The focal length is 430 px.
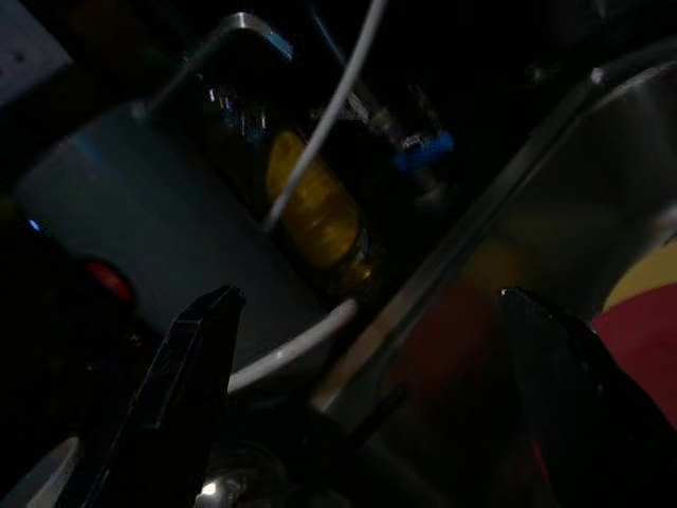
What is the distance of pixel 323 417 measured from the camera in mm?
328

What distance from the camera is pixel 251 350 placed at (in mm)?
317

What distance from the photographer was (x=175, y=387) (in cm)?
6.9

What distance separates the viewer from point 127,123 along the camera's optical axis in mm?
289

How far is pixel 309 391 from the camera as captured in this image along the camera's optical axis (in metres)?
0.350

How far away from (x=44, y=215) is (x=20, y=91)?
6.33 inches

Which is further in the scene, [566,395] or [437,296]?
[437,296]

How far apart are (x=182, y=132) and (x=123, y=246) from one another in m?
0.095

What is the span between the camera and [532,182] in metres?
0.433

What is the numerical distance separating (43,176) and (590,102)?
19.98 inches

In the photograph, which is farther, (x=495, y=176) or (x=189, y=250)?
(x=495, y=176)

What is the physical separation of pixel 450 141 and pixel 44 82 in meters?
0.368

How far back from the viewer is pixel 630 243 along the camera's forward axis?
1.504 feet

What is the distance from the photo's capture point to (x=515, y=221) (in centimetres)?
43.0

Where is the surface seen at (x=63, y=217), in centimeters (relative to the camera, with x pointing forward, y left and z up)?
(28.8, 18.8, 2.5)

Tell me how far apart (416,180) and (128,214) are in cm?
27.4

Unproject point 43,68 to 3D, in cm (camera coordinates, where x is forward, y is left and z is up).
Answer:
(37.6, 26.3, 16.4)

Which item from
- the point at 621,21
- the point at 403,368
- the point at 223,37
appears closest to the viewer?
the point at 223,37

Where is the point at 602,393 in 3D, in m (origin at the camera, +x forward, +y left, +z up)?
(0.068, -0.042, -0.023)

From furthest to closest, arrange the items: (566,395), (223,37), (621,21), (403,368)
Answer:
1. (621,21)
2. (403,368)
3. (223,37)
4. (566,395)

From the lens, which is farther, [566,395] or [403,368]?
[403,368]

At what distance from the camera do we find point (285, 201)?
1.254 ft

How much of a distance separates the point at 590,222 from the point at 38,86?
558 millimetres
